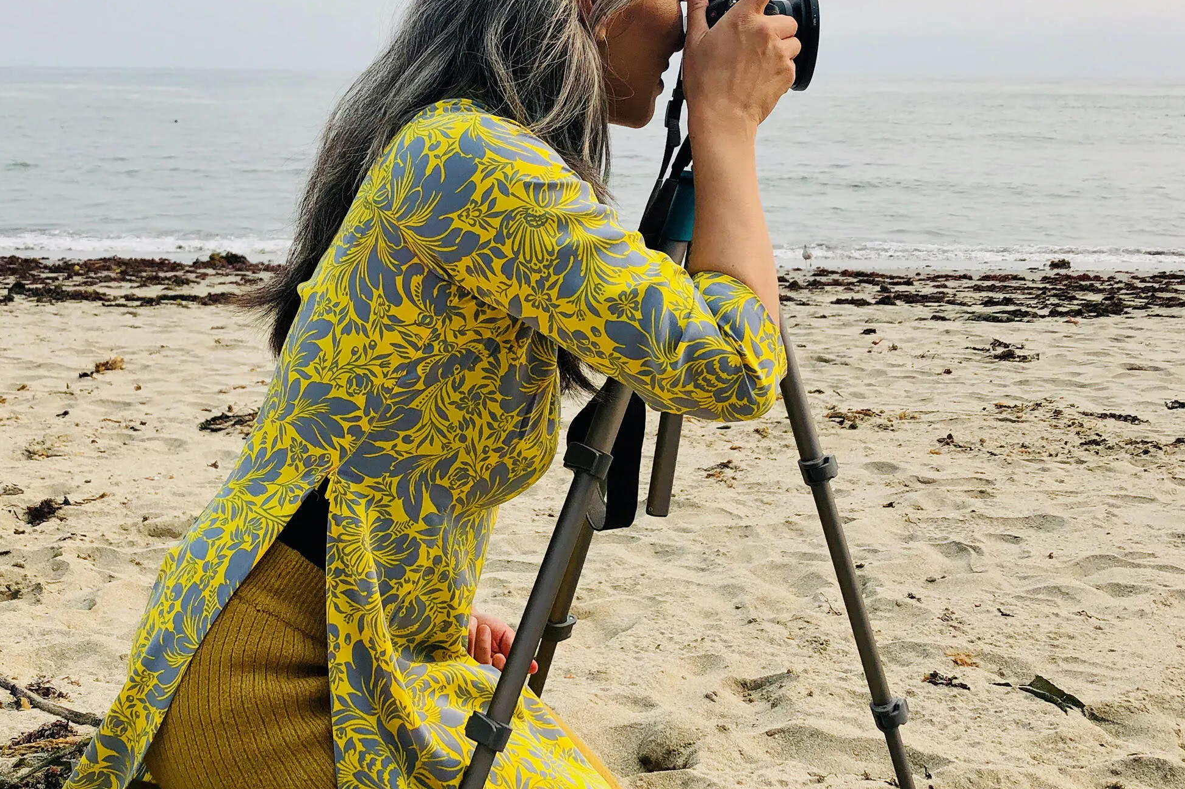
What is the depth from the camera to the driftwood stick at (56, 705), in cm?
323.4
